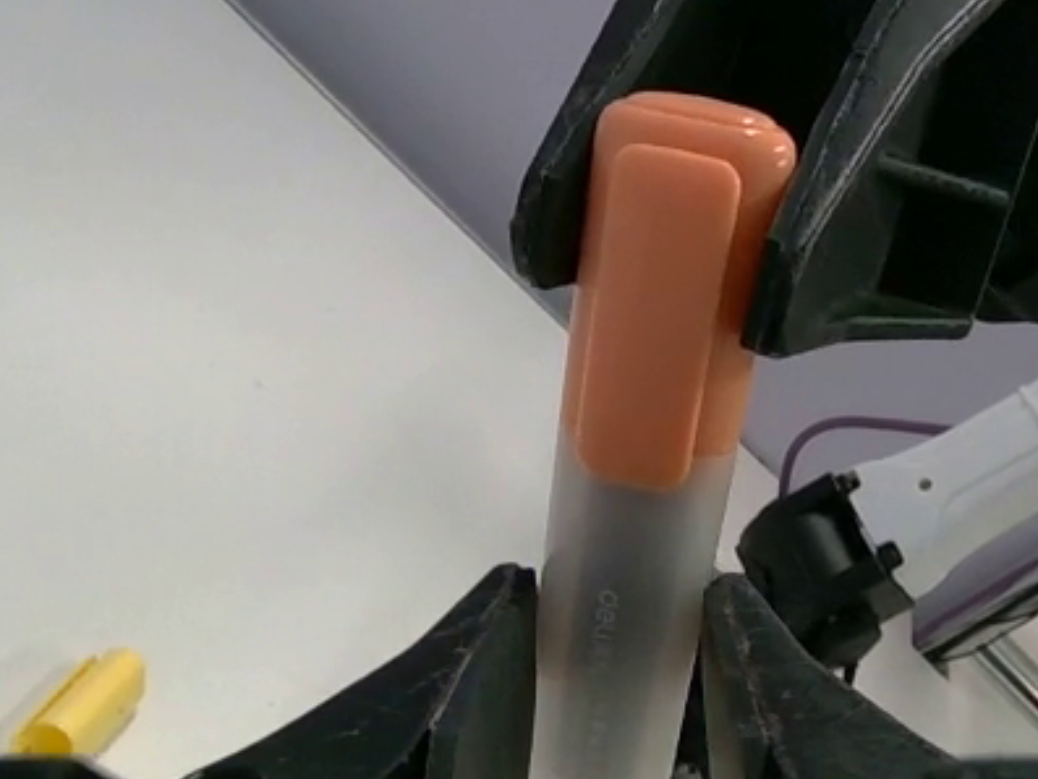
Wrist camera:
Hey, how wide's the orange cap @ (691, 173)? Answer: About 2.0 cm.
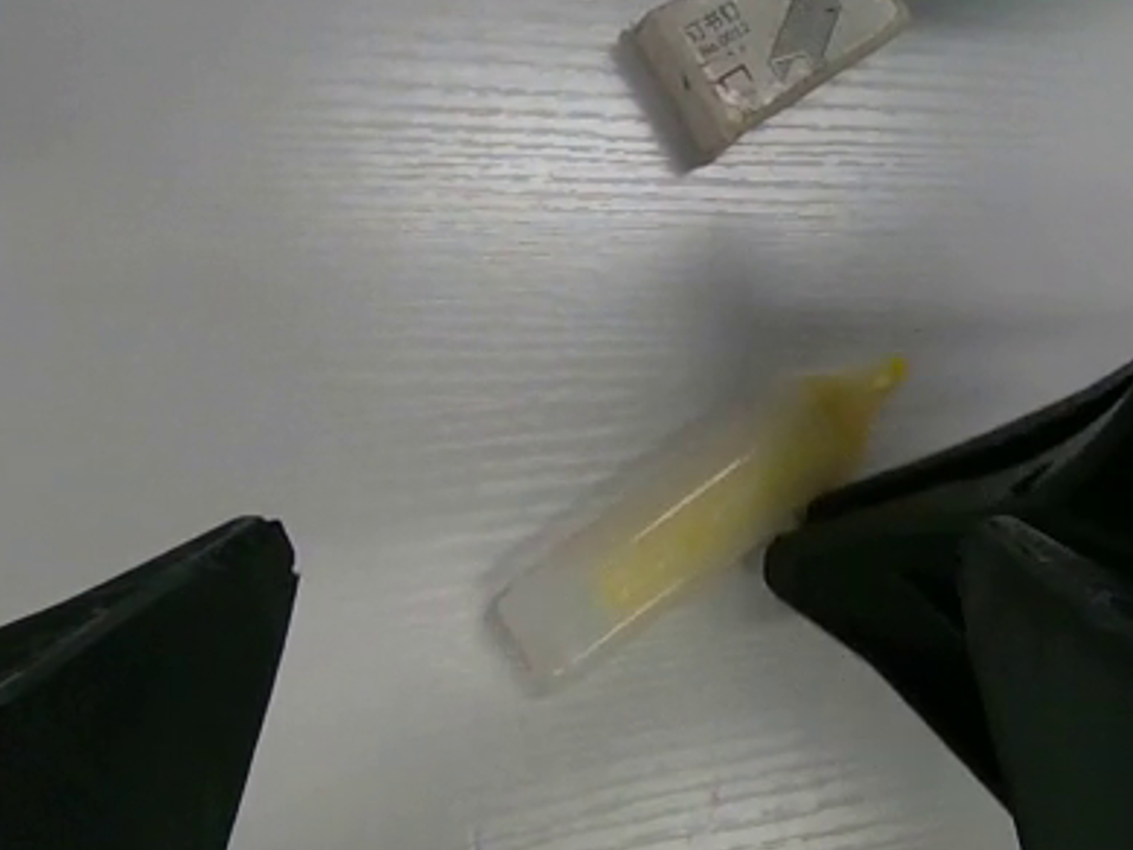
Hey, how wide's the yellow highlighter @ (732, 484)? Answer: About 2.8 cm.
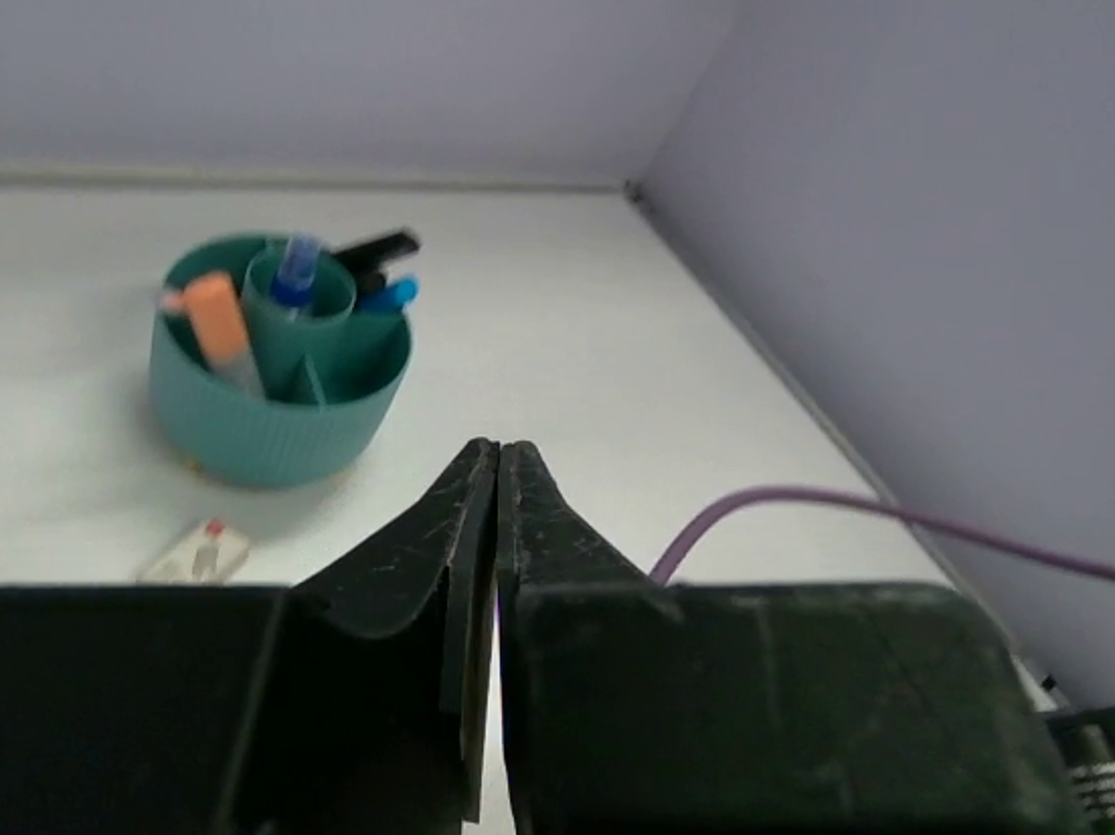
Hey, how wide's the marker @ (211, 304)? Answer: About 2.4 cm.
